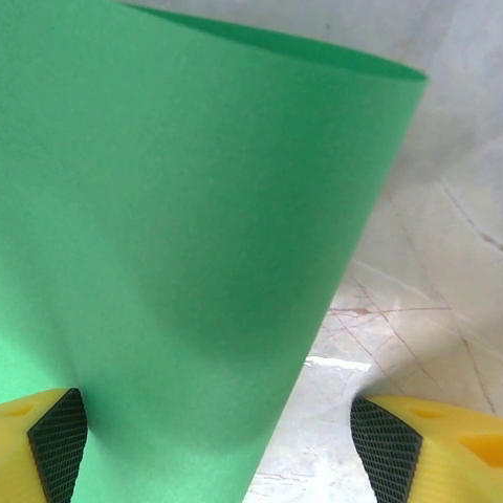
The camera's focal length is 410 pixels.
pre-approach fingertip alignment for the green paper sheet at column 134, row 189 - 15 millimetres left / 52 millimetres up
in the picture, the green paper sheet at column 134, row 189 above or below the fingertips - above
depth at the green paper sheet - 66 millimetres
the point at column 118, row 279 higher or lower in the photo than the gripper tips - higher
